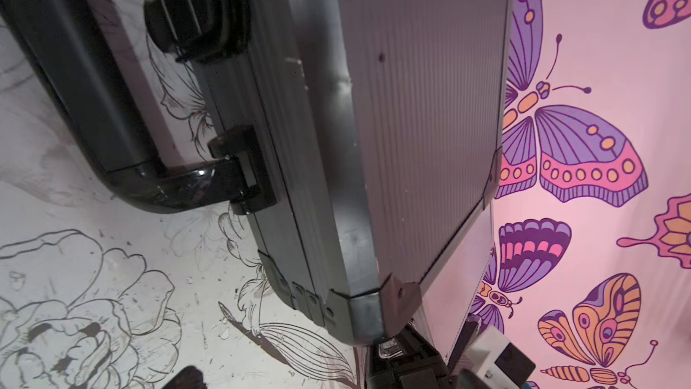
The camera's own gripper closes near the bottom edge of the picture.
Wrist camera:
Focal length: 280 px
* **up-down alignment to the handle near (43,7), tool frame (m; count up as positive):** 0.11
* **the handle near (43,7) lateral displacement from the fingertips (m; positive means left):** 0.10
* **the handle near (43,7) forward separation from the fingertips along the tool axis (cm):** 5
